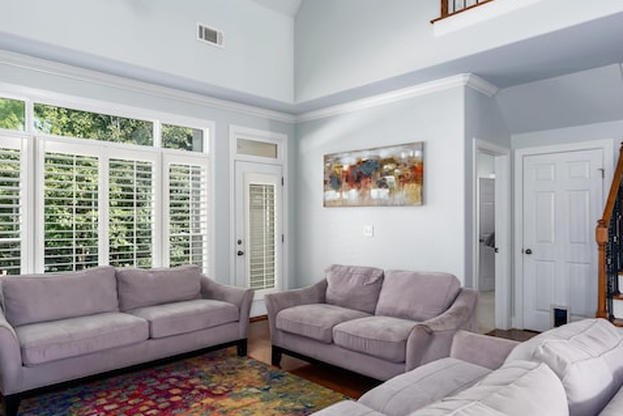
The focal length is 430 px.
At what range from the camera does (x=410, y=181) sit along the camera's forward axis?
466cm

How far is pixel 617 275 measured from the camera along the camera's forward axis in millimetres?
4151

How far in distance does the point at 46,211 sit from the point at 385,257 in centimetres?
344

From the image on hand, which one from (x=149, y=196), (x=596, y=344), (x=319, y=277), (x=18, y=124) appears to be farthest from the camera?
(x=319, y=277)

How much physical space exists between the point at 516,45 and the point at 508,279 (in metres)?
2.67

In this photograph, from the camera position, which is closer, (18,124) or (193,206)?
(18,124)

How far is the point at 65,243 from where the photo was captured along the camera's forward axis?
12.4 feet

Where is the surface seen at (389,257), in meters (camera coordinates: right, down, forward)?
(0.85, 0.55, 4.85)

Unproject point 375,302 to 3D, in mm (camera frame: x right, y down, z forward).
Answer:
(568, 859, 3925)

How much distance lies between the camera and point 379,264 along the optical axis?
4924mm

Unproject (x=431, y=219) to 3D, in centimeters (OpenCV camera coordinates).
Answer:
(121, 12, 454)

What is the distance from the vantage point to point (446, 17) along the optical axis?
4.04 m

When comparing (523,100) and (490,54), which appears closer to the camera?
(490,54)

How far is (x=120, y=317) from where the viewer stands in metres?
3.37

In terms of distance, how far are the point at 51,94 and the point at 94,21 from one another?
30.0 inches

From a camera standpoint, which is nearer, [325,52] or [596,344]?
[596,344]

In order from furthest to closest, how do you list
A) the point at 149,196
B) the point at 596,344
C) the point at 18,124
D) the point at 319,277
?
the point at 319,277
the point at 149,196
the point at 18,124
the point at 596,344

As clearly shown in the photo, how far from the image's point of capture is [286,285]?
227 inches

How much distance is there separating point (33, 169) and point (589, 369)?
4.07 meters

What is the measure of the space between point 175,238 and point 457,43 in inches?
131

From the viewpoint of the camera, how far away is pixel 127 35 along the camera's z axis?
3887mm

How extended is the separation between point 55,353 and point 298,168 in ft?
12.4

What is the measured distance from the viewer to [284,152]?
5.84 metres
